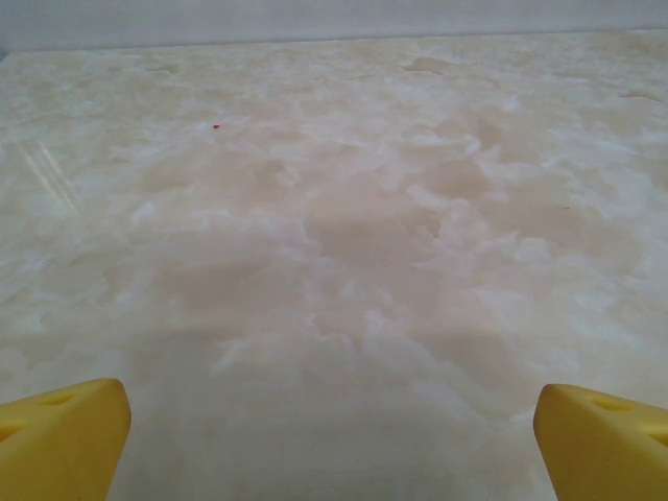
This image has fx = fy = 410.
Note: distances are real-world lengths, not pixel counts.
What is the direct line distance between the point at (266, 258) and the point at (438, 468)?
Around 5 inches.

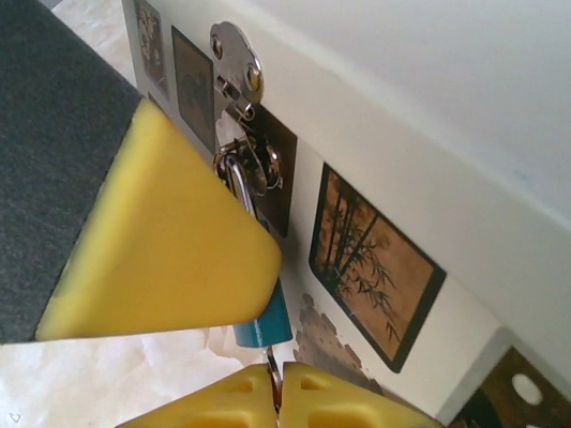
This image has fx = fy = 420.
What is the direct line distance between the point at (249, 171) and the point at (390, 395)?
Around 2 inches.

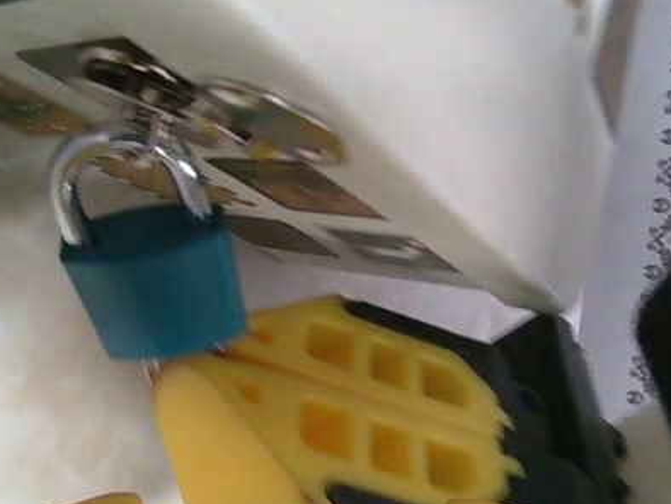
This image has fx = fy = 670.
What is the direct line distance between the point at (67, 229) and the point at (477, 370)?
Around 3 inches.

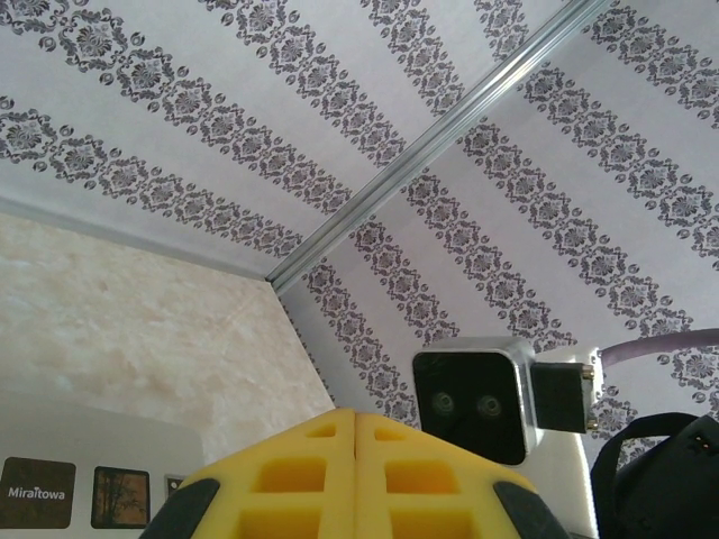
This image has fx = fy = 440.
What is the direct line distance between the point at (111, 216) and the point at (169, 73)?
Around 9 inches.

